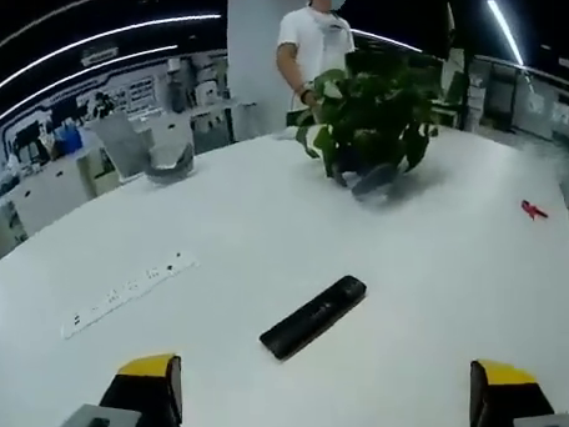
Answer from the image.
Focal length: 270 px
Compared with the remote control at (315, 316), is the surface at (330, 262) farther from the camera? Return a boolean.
true
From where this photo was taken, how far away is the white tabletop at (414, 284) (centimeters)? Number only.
33.3
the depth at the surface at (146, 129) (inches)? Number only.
78.6
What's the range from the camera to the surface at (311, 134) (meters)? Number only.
0.671
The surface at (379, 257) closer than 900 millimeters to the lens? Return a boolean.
true
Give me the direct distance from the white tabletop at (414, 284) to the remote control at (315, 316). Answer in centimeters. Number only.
15.5
